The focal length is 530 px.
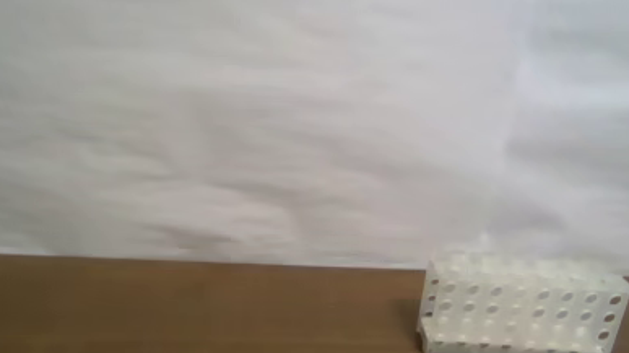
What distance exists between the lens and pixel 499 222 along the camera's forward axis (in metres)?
0.695

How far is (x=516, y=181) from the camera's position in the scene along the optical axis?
0.677 metres

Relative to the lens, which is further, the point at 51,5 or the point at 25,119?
the point at 25,119

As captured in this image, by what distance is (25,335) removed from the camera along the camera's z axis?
48.9 centimetres

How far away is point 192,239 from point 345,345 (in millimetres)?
247

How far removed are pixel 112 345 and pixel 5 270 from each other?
0.220m

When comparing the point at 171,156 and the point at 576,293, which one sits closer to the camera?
the point at 576,293

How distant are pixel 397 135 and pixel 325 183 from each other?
0.102m

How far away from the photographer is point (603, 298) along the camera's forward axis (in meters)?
0.510

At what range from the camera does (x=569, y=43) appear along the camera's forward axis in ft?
2.043

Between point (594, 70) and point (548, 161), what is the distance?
11.5 cm

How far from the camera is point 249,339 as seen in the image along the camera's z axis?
52.2 cm

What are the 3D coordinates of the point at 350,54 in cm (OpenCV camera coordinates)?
(3.8, -13.5, 60.0)

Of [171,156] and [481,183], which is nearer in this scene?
[171,156]

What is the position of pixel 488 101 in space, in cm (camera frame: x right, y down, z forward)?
(20.2, -8.7, 63.7)

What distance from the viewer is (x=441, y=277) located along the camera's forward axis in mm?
501

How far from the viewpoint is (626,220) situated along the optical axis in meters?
0.712

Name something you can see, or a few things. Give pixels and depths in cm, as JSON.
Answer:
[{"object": "white backdrop", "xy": [249, 72], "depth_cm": 59.6}, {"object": "rack", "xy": [522, 313], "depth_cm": 51.3}]
